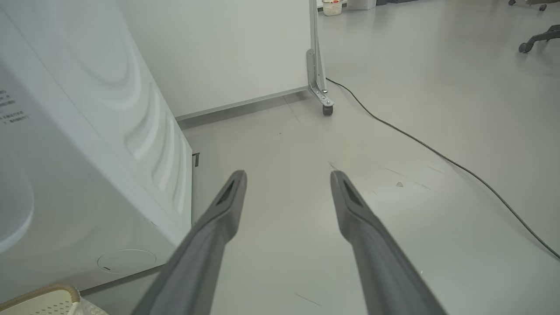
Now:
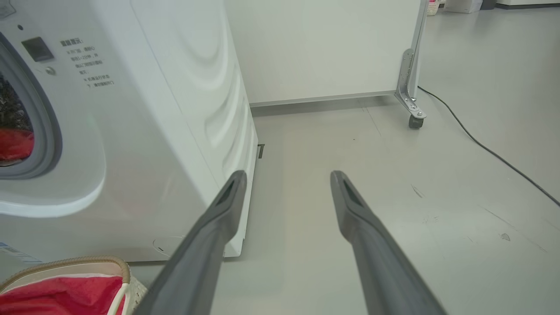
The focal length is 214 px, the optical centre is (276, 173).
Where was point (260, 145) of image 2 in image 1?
[194, 154]
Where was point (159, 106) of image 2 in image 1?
[73, 131]
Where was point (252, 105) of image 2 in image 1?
[179, 118]
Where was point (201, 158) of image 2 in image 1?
[127, 171]
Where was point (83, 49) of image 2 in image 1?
out of view
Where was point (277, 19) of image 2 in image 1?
[186, 34]
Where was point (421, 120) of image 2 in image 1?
[331, 107]
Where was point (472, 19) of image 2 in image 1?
[371, 14]
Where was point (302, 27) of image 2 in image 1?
[212, 39]
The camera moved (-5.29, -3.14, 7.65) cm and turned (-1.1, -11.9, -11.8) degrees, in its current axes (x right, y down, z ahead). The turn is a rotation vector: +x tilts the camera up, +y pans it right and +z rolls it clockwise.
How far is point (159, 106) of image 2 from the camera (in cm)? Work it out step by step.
Match in image 1: (73, 131)
Lens distortion: small
Corrected for the turn = (73, 131) rotated by (1.1, 11.9, 11.8) degrees = (154, 102)
Parallax in x = 154 − 159 = -5 px, too small to triangulate
Depth ≈ 24.5 cm
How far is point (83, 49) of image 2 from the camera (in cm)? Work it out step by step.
Match in image 1: out of view, so can't triangulate
Depth ≈ 18.8 cm
